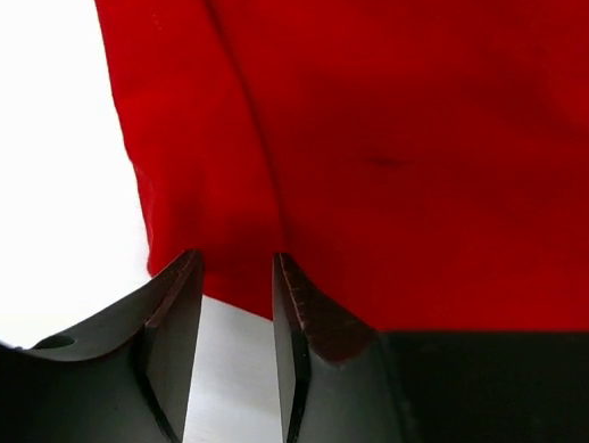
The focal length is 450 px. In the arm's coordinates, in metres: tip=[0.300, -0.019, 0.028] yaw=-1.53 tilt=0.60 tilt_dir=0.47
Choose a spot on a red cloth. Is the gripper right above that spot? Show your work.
Red cloth: pixel (390, 109)
Spot straight below the gripper: (249, 243)
Gap right in the picture ≈ 0.045 m
Gap up in the picture ≈ 0.050 m
Picture right, in the arm's axes = (cos(yaw), sin(yaw)) = (cos(-1.53), sin(-1.53)) = (0.041, -0.999)
Picture up, in the arm's axes = (-sin(yaw), cos(yaw)) = (0.999, 0.041)
Move = gap right × picture right + gap up × picture up = 0.045 × (0.041, -0.999) + 0.050 × (0.999, 0.041) = (0.052, -0.043) m
New position = tip + move = (0.300, -0.019) + (0.052, -0.043) = (0.352, -0.062) m
Length of the move = √(0.052² + (-0.043)²) = 0.067 m
Lined up (within 0.02 m)? 0.067 ≥ 0.02, so no
